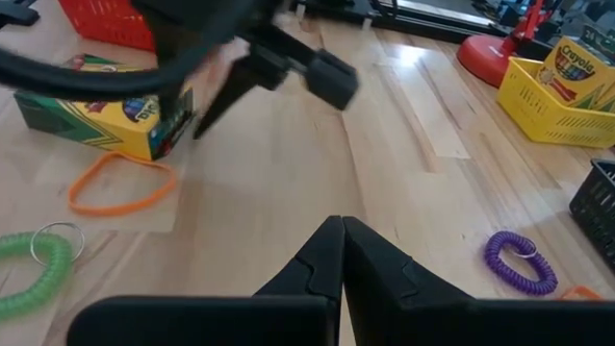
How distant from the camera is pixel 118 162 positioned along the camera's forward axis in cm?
24.7

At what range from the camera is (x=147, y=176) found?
24.3 cm

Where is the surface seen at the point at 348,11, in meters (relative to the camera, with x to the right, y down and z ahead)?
(0.063, -0.246, 0.512)

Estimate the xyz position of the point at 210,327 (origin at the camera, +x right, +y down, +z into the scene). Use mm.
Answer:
(-10, 16, 34)

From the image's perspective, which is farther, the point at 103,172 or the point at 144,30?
the point at 144,30

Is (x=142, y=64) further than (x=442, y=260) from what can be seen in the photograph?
Yes

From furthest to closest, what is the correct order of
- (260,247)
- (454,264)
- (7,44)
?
(7,44) > (454,264) > (260,247)

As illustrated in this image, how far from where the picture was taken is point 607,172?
0.298 m

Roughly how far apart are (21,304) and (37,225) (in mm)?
51

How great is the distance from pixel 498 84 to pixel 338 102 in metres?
0.394

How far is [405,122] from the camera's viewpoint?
1.204 feet

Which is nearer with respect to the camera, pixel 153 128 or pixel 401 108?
pixel 153 128

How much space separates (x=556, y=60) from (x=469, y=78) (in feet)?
0.367

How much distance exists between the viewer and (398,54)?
49.4cm

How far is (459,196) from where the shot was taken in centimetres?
30.2

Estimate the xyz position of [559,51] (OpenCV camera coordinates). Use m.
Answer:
(0.303, -0.146, 0.394)

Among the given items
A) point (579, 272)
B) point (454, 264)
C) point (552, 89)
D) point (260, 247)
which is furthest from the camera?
point (552, 89)

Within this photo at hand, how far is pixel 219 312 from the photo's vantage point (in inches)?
1.35

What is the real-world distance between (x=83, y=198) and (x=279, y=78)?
14.9 centimetres

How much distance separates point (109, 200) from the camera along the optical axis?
223 millimetres

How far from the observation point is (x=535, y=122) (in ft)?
1.276

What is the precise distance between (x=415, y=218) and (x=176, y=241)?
18.0cm

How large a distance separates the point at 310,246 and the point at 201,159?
0.204 m
